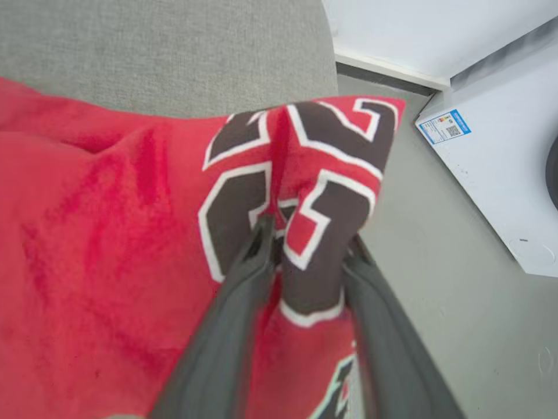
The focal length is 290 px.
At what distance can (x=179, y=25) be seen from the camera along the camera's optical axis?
0.612ft

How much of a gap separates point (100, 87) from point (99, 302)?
11.7cm

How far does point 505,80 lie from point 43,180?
2.735ft

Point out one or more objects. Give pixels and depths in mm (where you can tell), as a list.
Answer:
- garment (74, 233): 143 mm
- white washing machine (499, 174): 747 mm
- floor (440, 280)

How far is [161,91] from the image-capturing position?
17.7 centimetres

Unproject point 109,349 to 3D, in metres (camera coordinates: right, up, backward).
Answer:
(-0.081, -0.067, -0.140)

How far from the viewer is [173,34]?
184mm

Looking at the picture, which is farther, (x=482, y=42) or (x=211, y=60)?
(x=482, y=42)

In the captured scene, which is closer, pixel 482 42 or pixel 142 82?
pixel 142 82

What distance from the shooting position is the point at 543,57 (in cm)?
52.8

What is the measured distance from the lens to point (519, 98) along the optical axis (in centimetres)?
60.5

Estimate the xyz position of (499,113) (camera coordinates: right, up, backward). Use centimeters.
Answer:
(55.3, 24.1, -65.7)

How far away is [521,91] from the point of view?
0.59m

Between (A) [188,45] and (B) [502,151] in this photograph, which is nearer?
(A) [188,45]

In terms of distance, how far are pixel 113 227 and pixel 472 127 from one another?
0.87 m

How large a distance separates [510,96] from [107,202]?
0.83m

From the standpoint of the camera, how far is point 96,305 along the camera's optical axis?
5.66 inches

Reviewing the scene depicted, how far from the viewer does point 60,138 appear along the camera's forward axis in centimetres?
14.6
